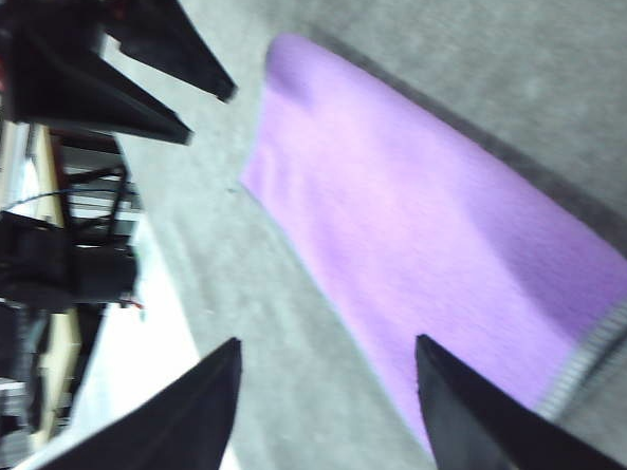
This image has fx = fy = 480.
* **sensor-to-cloth located at 434,229 distance (metres):** 0.20
* **sensor-to-surface at 115,113 distance (metres):** 0.23
* **sensor-to-surface at 56,3 distance (metres):** 0.22
